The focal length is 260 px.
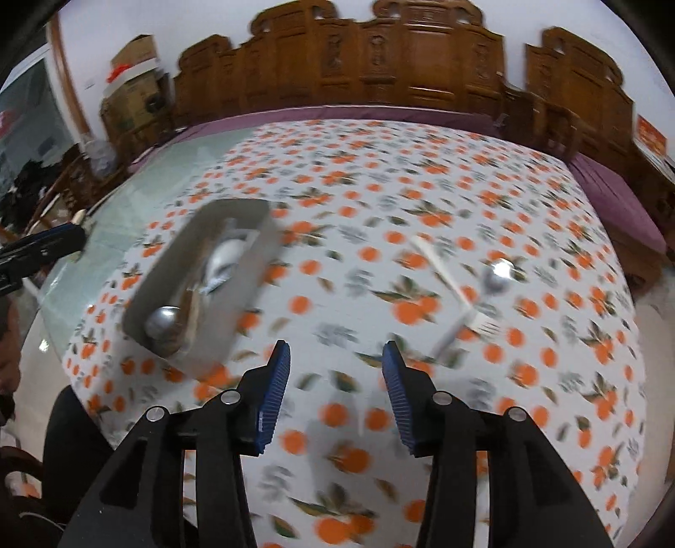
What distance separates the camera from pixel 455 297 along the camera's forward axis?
0.241 meters

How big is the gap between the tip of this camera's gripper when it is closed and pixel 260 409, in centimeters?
6.0

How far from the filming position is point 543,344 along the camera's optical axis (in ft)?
0.634

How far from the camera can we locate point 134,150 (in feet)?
3.986

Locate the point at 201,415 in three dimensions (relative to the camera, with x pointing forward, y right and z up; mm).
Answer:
(66, -42, -41)

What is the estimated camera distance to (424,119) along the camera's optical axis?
83.5 cm

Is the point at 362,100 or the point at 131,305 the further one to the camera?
the point at 362,100

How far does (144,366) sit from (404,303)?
0.981ft

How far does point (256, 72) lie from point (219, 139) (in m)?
0.865

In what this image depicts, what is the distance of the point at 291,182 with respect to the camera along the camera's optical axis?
407 millimetres

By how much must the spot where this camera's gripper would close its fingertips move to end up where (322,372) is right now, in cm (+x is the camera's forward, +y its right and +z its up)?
(8.6, -1.3, -3.9)

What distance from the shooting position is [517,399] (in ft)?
0.558

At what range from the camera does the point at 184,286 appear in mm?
295

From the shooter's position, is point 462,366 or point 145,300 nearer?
point 462,366

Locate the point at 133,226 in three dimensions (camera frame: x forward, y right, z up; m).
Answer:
(0.443, -0.453, 0.131)

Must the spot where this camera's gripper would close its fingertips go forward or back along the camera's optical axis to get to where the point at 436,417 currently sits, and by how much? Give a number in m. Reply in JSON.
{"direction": "back", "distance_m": 0.060}

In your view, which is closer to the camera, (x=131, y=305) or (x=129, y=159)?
(x=131, y=305)

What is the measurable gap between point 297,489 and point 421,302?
0.203m

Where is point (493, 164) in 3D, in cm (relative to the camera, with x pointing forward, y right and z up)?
(39.3, 30.3, 23.0)

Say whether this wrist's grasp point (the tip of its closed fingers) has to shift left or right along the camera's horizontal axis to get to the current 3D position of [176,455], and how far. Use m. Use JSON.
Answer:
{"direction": "left", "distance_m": 0.051}

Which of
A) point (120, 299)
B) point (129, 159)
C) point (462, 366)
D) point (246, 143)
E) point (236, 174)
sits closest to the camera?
point (462, 366)

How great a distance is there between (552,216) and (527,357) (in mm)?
263

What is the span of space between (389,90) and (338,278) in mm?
1151

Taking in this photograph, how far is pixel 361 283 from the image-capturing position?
0.874 ft

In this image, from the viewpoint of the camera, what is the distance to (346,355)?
8.74 inches

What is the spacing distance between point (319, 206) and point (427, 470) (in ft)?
1.103

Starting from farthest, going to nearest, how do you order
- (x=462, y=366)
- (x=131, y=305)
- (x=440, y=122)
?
(x=440, y=122)
(x=131, y=305)
(x=462, y=366)
